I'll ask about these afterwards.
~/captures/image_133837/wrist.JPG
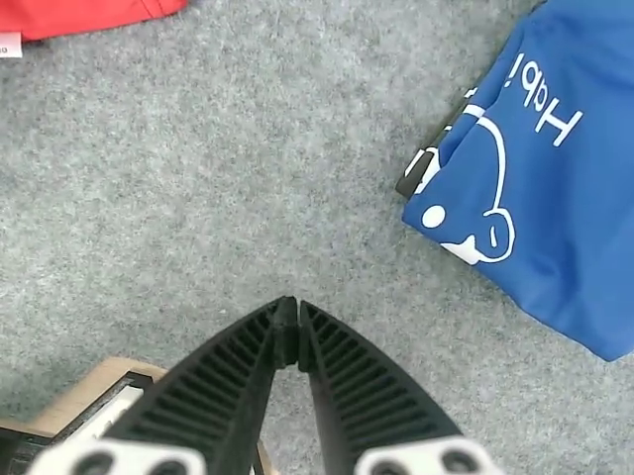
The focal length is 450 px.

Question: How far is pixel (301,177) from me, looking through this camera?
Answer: It's 9.5 inches away.

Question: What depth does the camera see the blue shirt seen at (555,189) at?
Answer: About 9.0 inches from the camera.

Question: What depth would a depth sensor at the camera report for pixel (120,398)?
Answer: Its depth is about 9.6 inches.

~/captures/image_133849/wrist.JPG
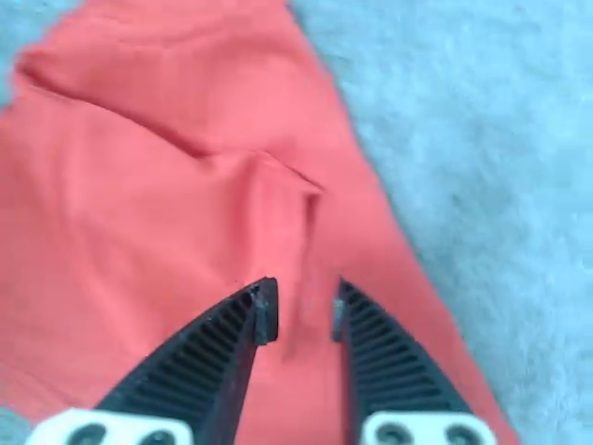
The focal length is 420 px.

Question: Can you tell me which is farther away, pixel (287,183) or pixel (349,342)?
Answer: Pixel (287,183) is the more distant one.

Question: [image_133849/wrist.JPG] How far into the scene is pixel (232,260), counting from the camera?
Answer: It's roughly 7.4 inches from the lens.

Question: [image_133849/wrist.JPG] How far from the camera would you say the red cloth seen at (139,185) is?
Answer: 6.9 inches or so.

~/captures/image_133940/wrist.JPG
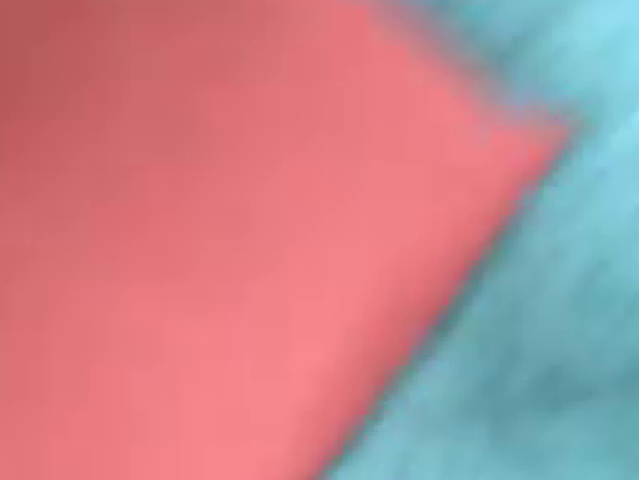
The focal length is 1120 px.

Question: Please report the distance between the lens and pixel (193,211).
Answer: 7.1 inches, roughly.

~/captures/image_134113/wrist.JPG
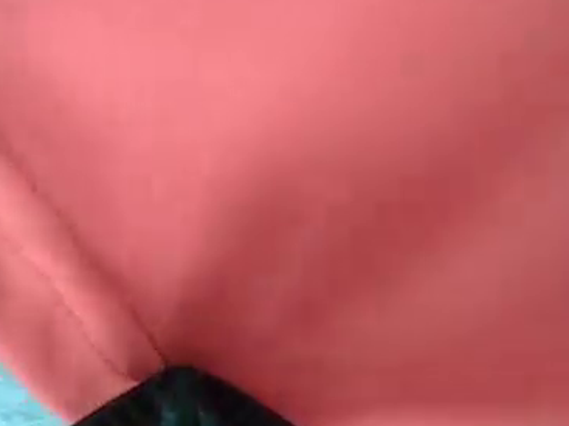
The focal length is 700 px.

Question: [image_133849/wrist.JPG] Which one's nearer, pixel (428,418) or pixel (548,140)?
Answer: Pixel (428,418) is nearer.

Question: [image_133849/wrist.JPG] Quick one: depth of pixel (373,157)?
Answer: 7.4 inches.

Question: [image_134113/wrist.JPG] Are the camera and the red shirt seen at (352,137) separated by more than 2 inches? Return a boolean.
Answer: true

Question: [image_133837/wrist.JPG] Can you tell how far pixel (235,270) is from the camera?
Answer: It's 9.7 inches away.

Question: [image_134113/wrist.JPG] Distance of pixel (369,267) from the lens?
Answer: Pixel (369,267) sits about 4.6 inches away.

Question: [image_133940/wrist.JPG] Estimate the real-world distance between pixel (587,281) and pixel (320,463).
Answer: ~2.1 inches

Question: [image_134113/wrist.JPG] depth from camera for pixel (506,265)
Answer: I'd say 4.6 inches.

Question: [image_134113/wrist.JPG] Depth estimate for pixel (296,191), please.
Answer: Looks like 4.3 inches.

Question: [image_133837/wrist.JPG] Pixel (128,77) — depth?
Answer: The camera is 8.7 inches from pixel (128,77).

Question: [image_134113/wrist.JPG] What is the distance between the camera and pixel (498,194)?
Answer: Roughly 4.4 inches from the viewpoint.

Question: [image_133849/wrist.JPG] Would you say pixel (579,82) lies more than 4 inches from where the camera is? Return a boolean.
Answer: true

